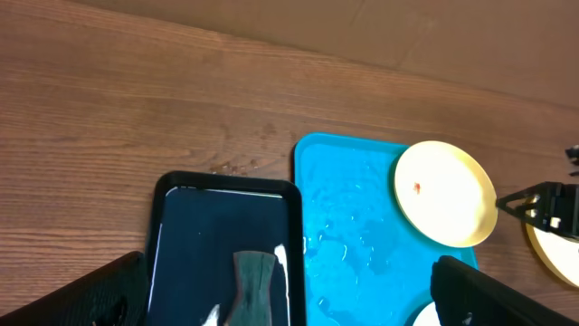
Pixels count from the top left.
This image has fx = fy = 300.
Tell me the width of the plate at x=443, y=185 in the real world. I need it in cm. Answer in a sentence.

The physical width of the plate at x=443, y=185 comes out to 19.1 cm.

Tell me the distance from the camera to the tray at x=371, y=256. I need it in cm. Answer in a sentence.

In camera coordinates, the tray at x=371, y=256 has a depth of 43.2 cm.

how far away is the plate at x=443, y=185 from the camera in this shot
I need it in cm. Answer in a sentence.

The plate at x=443, y=185 has a depth from the camera of 52.1 cm.

